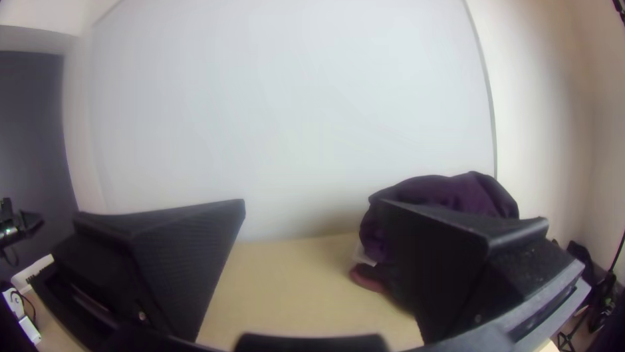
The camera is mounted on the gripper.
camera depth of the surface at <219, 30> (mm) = 614
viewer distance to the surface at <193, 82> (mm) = 669
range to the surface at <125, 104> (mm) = 723
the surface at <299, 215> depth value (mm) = 746
